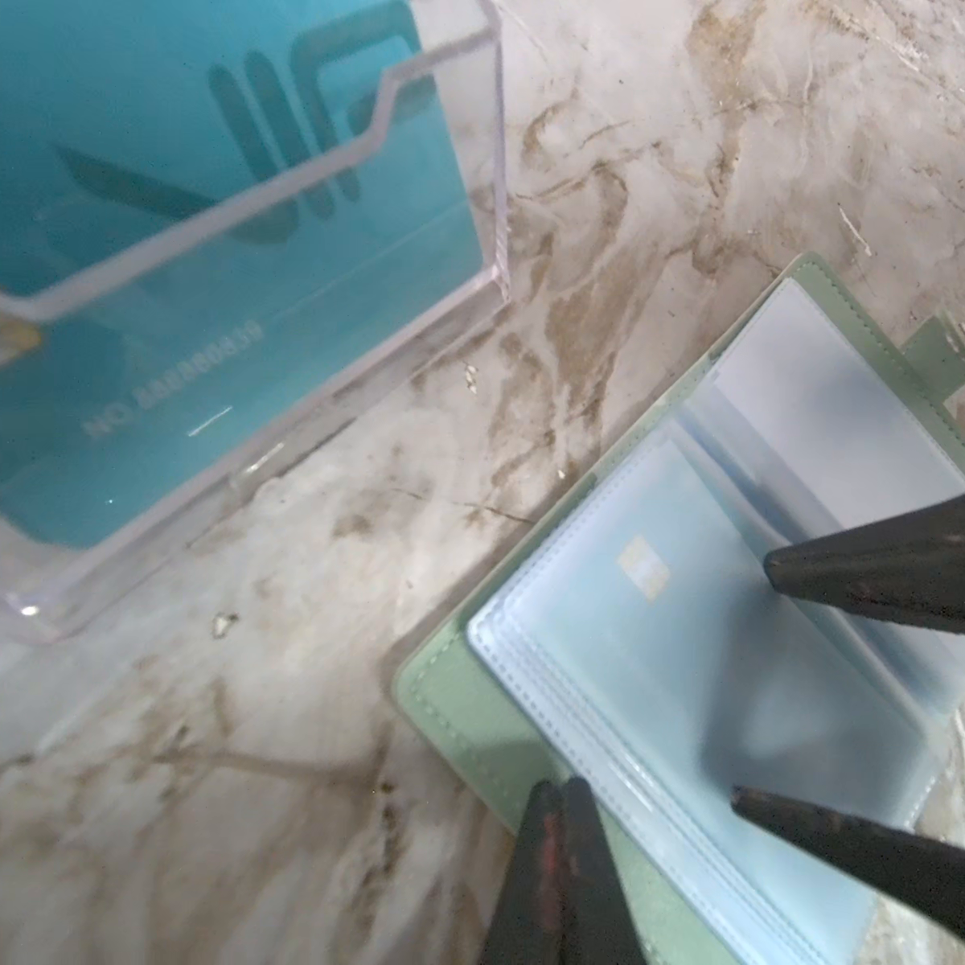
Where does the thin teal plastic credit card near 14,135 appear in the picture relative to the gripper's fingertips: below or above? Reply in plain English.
In the picture, the thin teal plastic credit card near 14,135 is above the gripper's fingertips.

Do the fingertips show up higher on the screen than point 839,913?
Yes.

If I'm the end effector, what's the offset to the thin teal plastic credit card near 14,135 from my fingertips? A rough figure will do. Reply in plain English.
The move is 6cm to the left, 10cm up and 1cm forward.

